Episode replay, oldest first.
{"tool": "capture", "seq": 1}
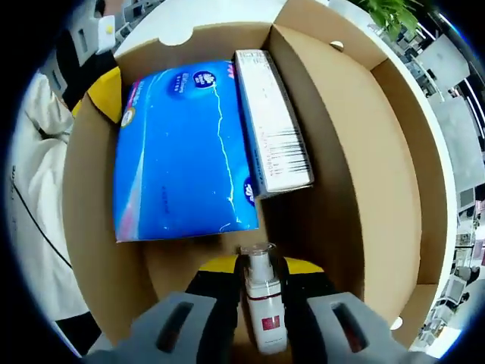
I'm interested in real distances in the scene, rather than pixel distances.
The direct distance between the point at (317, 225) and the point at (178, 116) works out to 11 cm.
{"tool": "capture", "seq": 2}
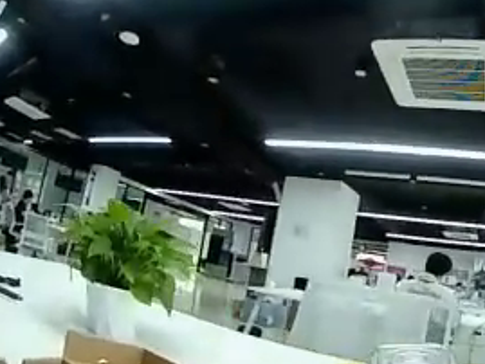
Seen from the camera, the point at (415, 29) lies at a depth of 221 cm.
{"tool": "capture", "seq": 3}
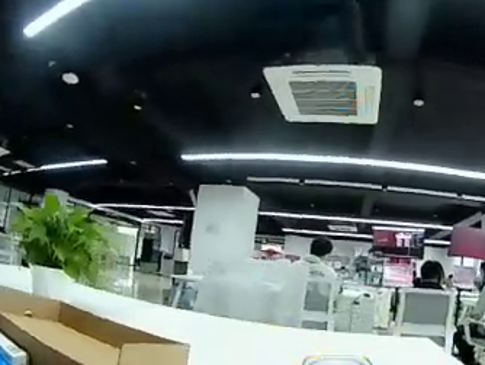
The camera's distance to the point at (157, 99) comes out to 336 cm.
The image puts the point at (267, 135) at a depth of 374 cm.
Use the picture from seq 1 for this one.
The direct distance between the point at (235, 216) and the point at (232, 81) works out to 10 cm.
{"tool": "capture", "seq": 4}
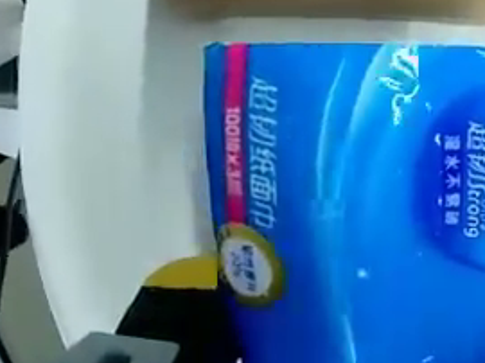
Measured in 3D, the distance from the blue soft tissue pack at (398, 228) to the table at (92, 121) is 20 cm.
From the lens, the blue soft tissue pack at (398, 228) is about 6 cm away.
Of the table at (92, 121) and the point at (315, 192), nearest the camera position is the point at (315, 192).
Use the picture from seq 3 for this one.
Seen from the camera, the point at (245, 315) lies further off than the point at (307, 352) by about 50 cm.
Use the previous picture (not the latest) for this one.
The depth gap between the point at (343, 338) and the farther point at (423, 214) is 298 cm.
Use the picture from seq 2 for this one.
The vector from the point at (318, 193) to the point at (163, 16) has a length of 280 cm.
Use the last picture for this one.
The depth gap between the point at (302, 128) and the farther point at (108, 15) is 14 cm.
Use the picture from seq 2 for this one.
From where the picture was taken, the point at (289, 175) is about 485 cm away.
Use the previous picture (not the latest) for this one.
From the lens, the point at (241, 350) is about 68 cm away.
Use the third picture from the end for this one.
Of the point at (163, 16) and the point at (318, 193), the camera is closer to the point at (163, 16).
